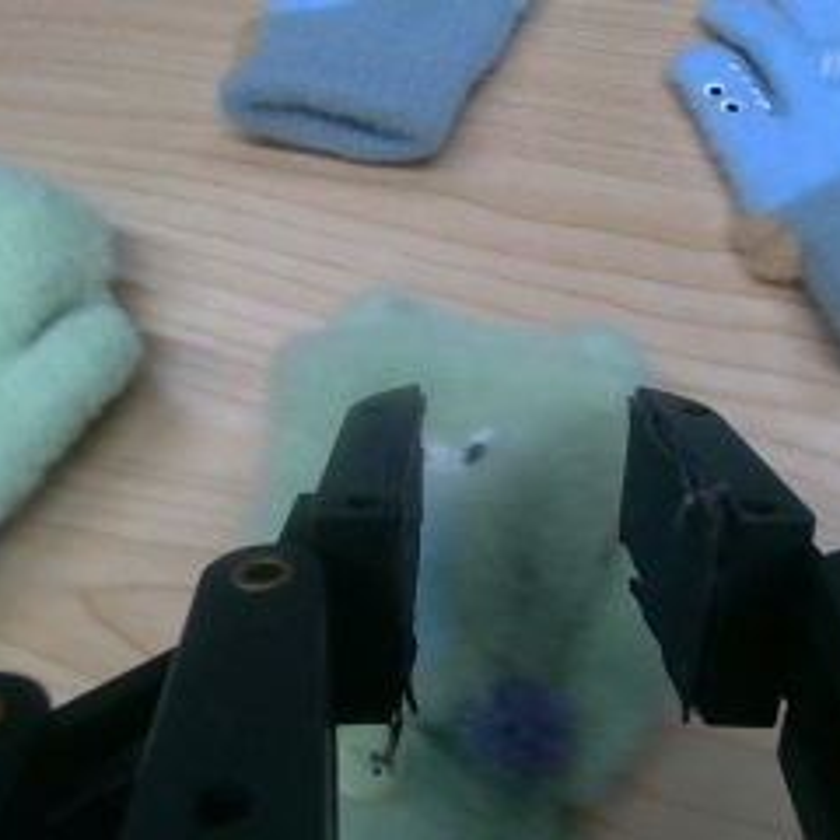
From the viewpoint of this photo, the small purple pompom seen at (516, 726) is 0.12 m away.
